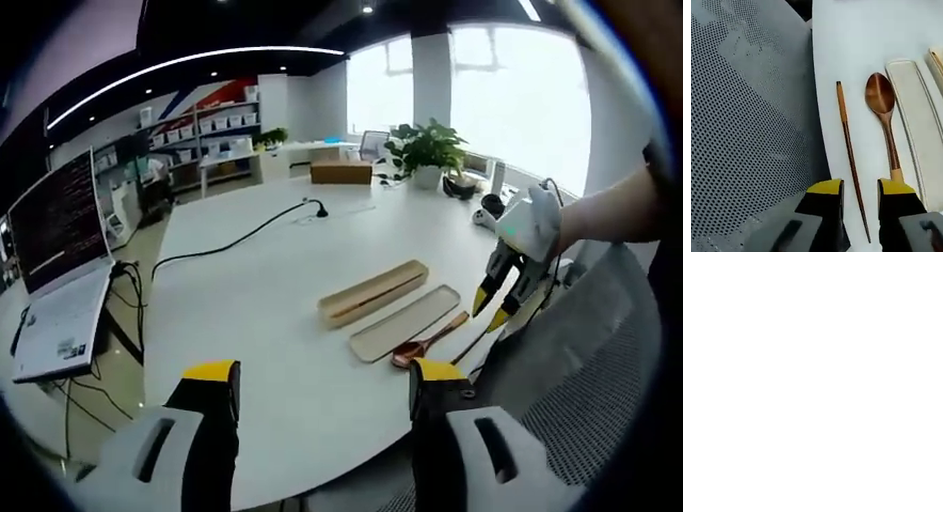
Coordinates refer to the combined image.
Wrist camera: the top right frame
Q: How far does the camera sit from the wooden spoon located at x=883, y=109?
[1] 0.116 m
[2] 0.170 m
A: [2] 0.170 m
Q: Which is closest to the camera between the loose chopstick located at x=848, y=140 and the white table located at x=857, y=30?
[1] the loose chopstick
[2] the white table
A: [1] the loose chopstick
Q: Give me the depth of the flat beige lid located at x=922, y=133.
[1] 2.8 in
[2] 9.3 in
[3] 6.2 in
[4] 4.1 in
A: [3] 6.2 in
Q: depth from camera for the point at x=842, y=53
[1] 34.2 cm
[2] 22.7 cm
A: [2] 22.7 cm
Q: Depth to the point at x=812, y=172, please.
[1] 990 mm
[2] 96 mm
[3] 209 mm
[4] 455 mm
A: [3] 209 mm
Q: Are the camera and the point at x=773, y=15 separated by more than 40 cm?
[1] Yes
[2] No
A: [2] No
